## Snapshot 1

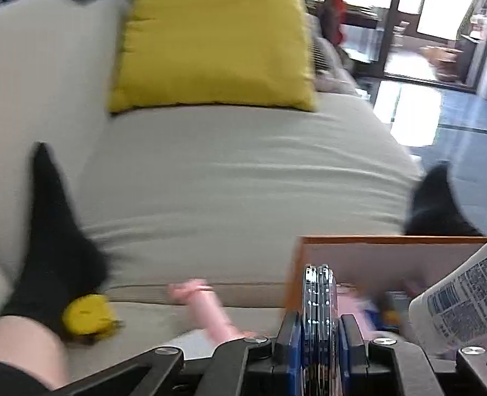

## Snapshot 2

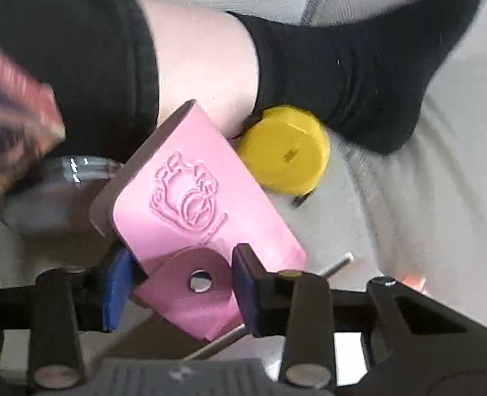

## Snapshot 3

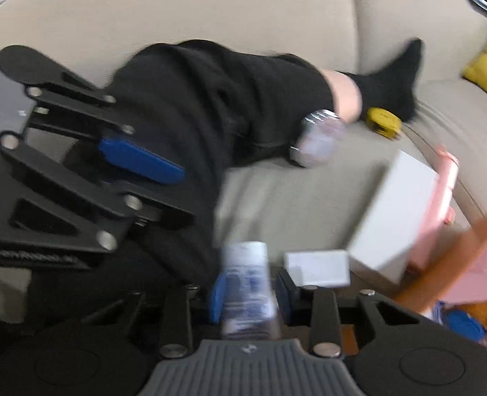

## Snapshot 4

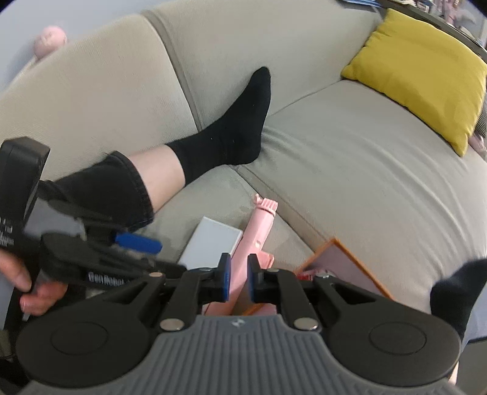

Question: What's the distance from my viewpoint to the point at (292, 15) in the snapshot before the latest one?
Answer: 29.3 centimeters.

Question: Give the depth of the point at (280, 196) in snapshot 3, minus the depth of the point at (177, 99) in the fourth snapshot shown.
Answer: -8.6 centimeters.

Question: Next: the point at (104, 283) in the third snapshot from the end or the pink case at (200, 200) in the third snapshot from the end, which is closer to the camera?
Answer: The point at (104, 283) in the third snapshot from the end.

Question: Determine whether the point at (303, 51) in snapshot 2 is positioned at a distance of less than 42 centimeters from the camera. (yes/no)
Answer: Yes.

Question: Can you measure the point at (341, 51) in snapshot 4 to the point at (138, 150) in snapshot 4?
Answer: 63.2 centimeters.

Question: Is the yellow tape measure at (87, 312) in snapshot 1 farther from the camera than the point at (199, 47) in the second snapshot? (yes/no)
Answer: Yes.

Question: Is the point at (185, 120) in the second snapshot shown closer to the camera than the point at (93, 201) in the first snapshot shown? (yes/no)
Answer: Yes.

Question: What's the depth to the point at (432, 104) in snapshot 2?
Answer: 38.6 centimeters.

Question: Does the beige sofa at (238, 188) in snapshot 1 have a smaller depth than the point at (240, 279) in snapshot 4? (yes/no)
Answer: No.

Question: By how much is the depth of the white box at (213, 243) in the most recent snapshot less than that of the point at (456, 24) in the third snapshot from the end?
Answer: 4.7 centimeters.

